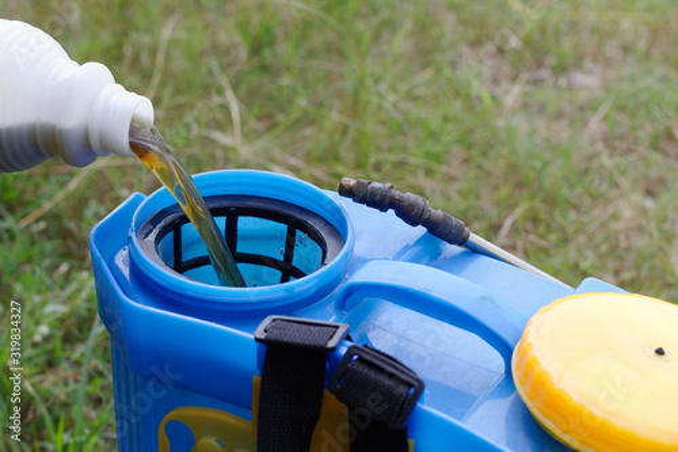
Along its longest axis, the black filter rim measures 12.8 cm.
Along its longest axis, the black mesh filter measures 13.1 cm.
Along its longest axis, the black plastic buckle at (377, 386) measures 4.4 cm.
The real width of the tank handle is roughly 2.5 cm.
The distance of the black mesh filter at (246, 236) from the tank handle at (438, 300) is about 17.0 cm.
